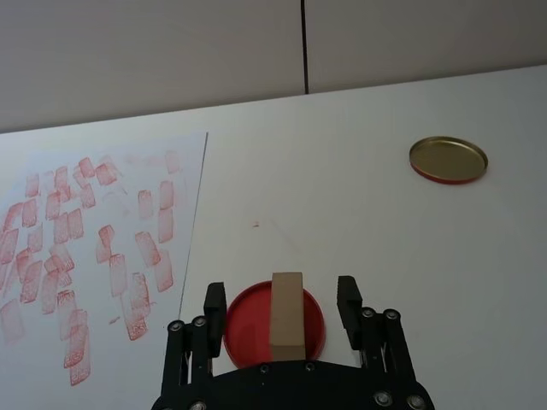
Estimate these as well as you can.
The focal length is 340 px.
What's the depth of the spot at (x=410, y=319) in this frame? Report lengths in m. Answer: 0.225 meters
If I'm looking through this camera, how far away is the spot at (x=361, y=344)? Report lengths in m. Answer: 0.139 meters
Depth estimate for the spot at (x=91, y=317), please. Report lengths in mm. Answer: 251 millimeters
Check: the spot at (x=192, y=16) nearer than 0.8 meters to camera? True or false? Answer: True
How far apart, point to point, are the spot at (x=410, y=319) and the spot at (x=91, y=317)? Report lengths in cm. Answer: 23.0 centimeters
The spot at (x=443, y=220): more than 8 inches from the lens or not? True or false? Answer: True
